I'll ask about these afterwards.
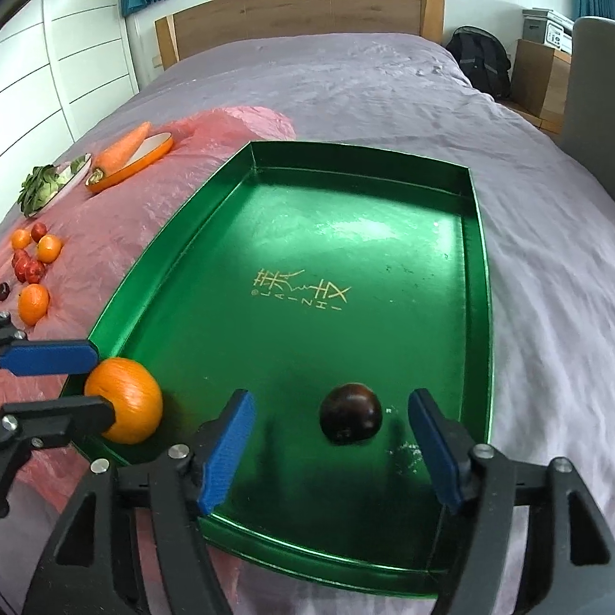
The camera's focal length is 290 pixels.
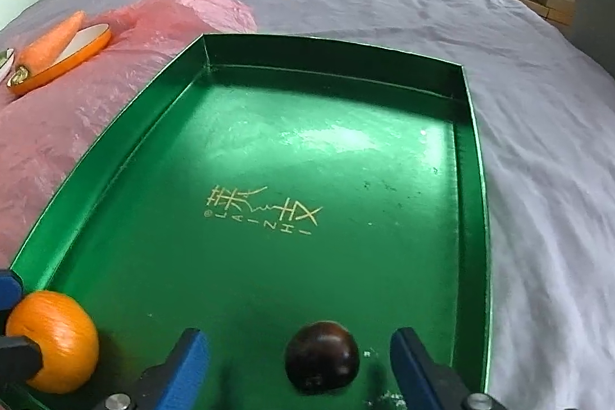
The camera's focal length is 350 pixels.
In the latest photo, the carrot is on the left.
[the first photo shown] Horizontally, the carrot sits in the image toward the left.
